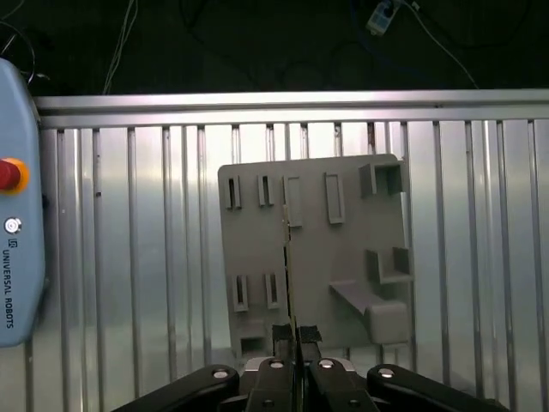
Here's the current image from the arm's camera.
Q: Not the pixel distance, the real one: how far is the gray fixture plate at (343, 249) from the red button at (7, 174)? Measure in centimeters.
A: About 35 centimeters
Q: From this vantage point, how far off is the teach pendant at (17, 258)? Measure in centimeters.
A: About 34 centimeters
Q: What's the z-distance of the gray fixture plate at (343, 249) from the camera? Measure in centimeters.
A: About 38 centimeters
Q: Which has the larger depth value, the spot at (53, 366) or the red button at (7, 174)?
A: The spot at (53, 366)
Q: Given 30 centimeters, is the spot at (541, 221) nearer the camera than that? True or false?
A: False
Q: What's the distance to the spot at (383, 180) from the camera position? Measure in centimeters.
A: About 39 centimeters
